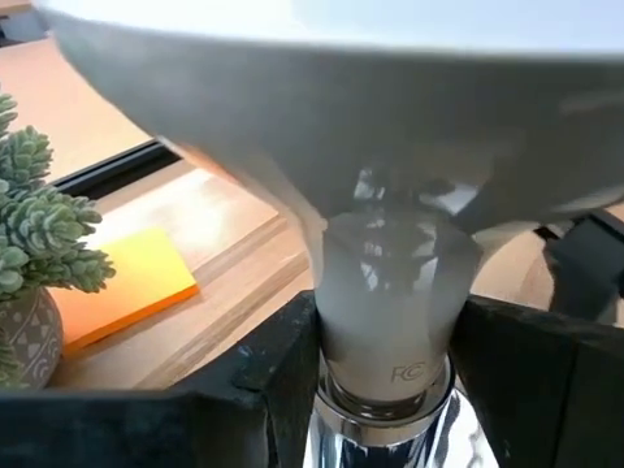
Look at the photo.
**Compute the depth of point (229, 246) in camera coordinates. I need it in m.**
Looks like 0.285 m.

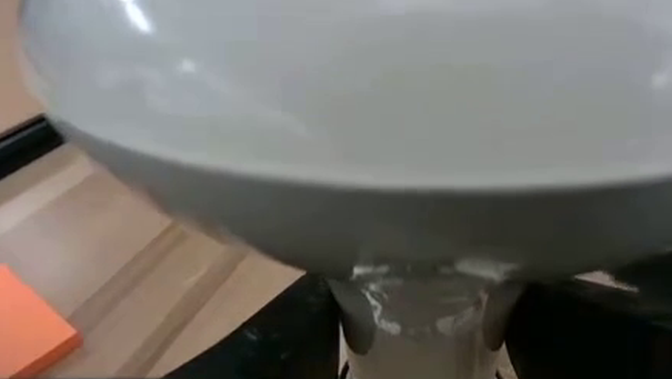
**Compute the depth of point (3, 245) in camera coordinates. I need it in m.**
Looks like 0.286 m.

